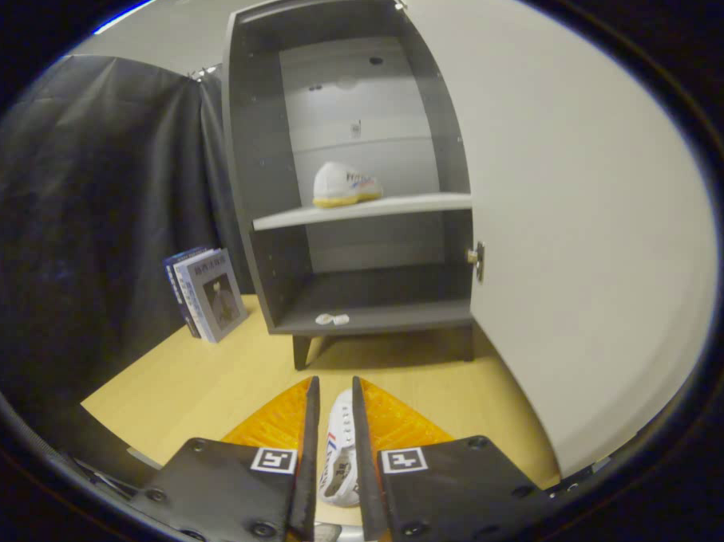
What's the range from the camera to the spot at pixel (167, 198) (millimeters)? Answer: 696 millimeters.
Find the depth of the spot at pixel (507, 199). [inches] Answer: 9.9 inches.
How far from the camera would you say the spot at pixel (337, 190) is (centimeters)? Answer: 35.8 centimeters.
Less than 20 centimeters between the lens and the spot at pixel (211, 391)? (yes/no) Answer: No.
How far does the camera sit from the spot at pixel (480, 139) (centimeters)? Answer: 27.0 centimeters.
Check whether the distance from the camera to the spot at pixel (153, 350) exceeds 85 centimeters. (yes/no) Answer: No.
